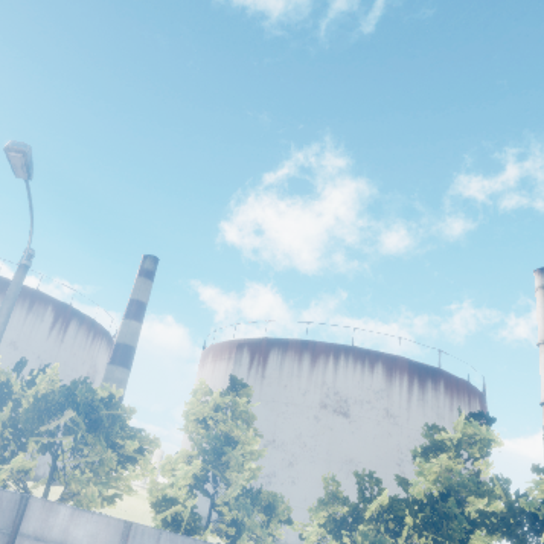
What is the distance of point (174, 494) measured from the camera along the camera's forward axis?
16.7 metres

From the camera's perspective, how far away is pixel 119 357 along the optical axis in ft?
238

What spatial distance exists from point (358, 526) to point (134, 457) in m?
8.09

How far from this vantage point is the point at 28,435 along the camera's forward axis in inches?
694

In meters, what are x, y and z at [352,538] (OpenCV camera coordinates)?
(2.53, 9.14, 17.56)

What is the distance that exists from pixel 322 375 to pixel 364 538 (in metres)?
63.6

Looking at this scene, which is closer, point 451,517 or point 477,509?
point 451,517

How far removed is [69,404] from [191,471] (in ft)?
16.0

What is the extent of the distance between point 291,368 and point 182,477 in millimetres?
66267

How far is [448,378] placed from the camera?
84921mm

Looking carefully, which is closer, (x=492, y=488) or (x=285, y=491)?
(x=492, y=488)

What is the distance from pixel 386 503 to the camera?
1721 centimetres

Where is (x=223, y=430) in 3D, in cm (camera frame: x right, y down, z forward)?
(-181, 549, 1676)

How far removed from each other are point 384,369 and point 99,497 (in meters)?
67.9

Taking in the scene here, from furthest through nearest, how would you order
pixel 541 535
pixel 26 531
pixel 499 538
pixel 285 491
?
pixel 285 491 → pixel 499 538 → pixel 541 535 → pixel 26 531

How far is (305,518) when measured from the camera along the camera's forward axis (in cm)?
7100

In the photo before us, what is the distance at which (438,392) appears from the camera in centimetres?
8252

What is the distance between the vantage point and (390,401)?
78746 mm

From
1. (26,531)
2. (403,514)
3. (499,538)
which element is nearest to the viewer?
(26,531)

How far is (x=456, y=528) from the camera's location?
1663 centimetres

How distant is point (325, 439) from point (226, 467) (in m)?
62.8

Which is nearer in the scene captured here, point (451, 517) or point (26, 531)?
point (26, 531)

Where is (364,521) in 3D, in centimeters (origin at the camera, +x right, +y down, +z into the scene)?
(278, 813, 1671)
